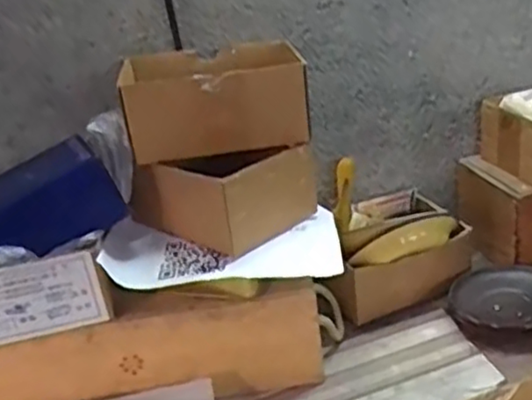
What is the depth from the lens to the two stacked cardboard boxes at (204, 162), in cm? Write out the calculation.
Edges: (235, 45), (235, 257)
Real size across the view ≈ 18.9 cm
Size in the image = 257 - 45 = 212 px
Focal length ≈ 680 px
Distance from the camera = focal length × real size / size in the image = 680 × 18.9 / 212 = 60.6 cm
